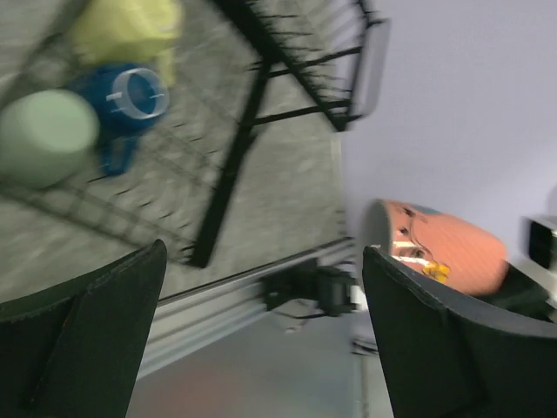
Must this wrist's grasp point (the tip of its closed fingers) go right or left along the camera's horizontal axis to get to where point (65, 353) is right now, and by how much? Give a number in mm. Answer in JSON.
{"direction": "left", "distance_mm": 44}

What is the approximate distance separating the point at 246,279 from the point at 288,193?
0.208 meters

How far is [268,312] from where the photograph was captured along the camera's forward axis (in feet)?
2.212

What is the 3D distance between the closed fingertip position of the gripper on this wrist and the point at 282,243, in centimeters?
56.8

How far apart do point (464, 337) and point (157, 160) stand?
48.0cm

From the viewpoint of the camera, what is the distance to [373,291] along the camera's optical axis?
0.132 m

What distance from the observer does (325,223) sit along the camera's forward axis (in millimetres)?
851

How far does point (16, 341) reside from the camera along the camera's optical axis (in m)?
0.065

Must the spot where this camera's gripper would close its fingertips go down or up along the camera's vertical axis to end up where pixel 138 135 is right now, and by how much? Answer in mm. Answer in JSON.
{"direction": "up", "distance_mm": 96}

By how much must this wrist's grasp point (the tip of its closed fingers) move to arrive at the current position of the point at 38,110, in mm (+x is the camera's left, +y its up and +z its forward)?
(183, 98, 117)

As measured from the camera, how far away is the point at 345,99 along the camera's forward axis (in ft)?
1.409

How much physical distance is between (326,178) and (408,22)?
0.416 m

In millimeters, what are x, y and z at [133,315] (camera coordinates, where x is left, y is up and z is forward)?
(49, -36, 116)

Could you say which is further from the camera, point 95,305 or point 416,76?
point 416,76

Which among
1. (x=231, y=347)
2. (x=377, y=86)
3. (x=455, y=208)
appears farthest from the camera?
(x=377, y=86)

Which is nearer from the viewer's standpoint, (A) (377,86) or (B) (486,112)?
(B) (486,112)

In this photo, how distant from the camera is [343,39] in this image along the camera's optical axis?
2.994ft

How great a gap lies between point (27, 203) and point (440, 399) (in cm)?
42.7

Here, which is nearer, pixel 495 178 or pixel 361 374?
pixel 495 178

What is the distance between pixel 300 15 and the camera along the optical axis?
2.519 ft

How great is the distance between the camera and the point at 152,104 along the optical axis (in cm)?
33.5

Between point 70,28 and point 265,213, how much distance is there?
41.6 cm

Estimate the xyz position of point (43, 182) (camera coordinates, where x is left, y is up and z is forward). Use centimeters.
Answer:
(23.4, 2.9, 33.8)

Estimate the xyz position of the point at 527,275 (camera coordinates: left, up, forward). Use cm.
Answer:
(-22.0, -5.7, 29.6)

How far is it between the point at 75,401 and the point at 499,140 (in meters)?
0.843

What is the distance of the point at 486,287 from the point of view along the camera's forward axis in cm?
27.3

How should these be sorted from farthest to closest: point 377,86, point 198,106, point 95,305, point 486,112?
point 377,86 → point 486,112 → point 198,106 → point 95,305
